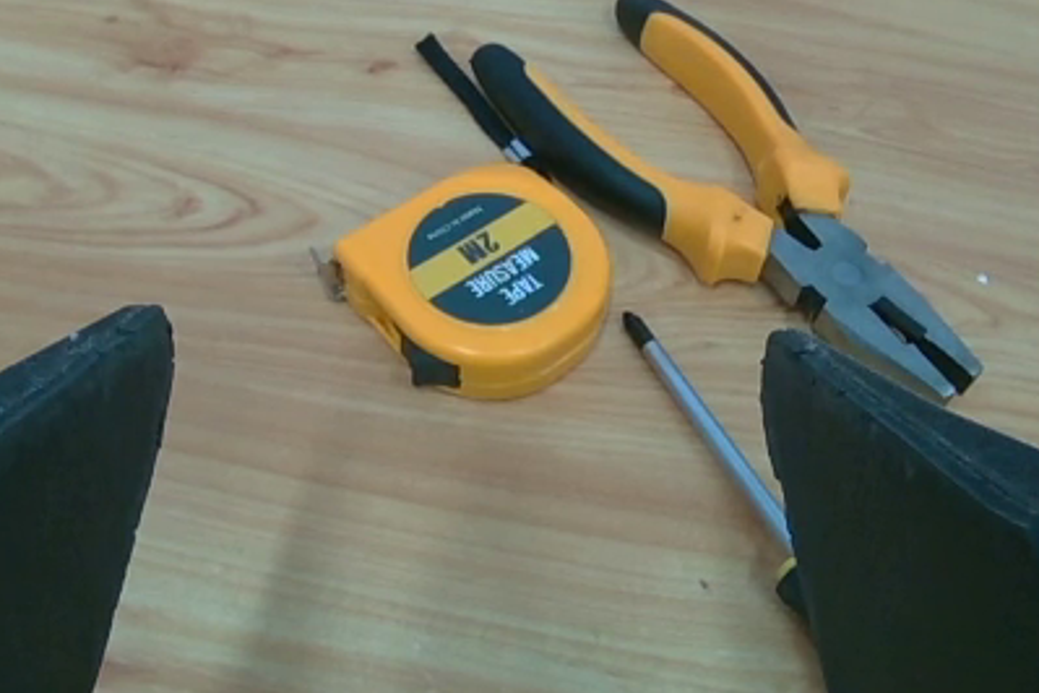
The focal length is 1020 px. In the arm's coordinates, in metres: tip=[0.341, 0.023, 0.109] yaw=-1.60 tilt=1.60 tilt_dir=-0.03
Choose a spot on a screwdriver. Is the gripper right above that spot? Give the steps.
Screwdriver: at (693, 405)
Going straight down, the gripper lands at: (453, 594)
Error right in the image ≈ 0.057 m
Error up in the image ≈ 0.046 m
Image right, in the arm's axes = (cos(yaw), sin(yaw)) = (cos(-1.60), sin(-1.60)) = (-0.029, -1.000)
Image up, in the arm's axes = (-sin(yaw), cos(yaw)) = (1.000, -0.029)
Move = error right * image right + error up * image up = 0.057 * (-0.029, -1.000) + 0.046 * (1.000, -0.029) = (0.044, -0.058) m
Goal = tip + move = (0.341, 0.023) + (0.044, -0.058) = (0.385, -0.035) m
Length of the move = sqrt(0.044^2 + (-0.058)^2) = 0.073 m
Lined up (within 0.02 m)? 0.073 >= 0.02, so no
